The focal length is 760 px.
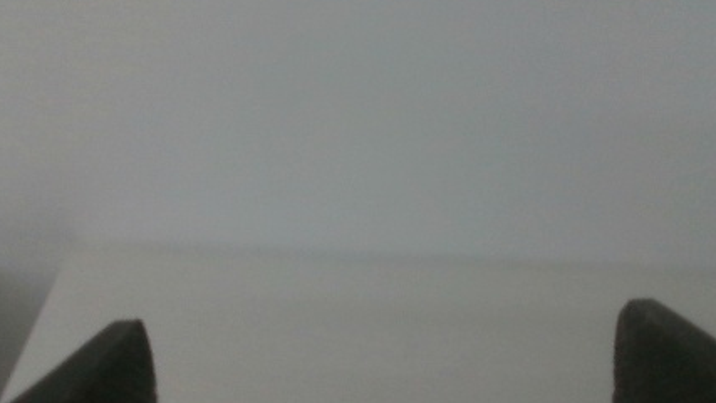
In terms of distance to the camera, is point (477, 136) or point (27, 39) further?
point (477, 136)

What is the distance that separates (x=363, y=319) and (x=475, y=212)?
144mm

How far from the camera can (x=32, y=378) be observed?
55.2 cm

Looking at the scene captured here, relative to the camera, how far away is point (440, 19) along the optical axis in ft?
1.893

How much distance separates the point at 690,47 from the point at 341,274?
344 mm

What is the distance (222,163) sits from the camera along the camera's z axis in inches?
24.96

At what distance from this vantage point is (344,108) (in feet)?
2.013

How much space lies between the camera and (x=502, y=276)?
68.6cm

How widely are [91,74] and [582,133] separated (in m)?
0.402

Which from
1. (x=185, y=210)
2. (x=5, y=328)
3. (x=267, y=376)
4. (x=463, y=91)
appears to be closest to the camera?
(x=267, y=376)

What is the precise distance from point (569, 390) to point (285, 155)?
11.41 inches

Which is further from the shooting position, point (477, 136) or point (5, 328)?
point (5, 328)

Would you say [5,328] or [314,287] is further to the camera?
[5,328]

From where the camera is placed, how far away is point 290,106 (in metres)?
0.610

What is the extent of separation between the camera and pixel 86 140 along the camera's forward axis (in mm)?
619

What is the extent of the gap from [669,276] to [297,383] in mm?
366

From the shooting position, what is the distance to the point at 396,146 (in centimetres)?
63.6

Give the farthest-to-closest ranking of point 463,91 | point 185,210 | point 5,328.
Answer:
point 5,328 → point 185,210 → point 463,91

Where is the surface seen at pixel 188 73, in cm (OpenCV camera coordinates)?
(-13.2, -10.0, 59.2)

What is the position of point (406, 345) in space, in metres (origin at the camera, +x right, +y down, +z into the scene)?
(0.039, 0.113, 0.604)

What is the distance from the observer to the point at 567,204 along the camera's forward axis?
2.224ft

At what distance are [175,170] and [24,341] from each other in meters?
0.243

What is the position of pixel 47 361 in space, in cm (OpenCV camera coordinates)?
(-22.6, 11.7, 56.7)
